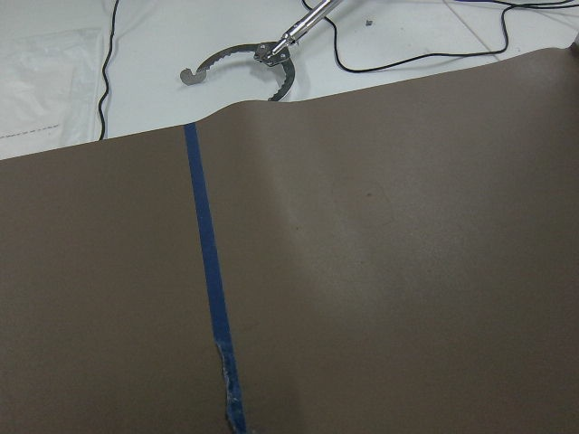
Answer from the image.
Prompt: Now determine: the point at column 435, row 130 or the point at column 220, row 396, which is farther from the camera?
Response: the point at column 435, row 130

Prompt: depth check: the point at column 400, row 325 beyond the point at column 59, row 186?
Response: no

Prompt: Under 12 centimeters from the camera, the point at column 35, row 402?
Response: no

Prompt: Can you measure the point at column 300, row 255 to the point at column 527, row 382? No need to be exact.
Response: 15 centimeters

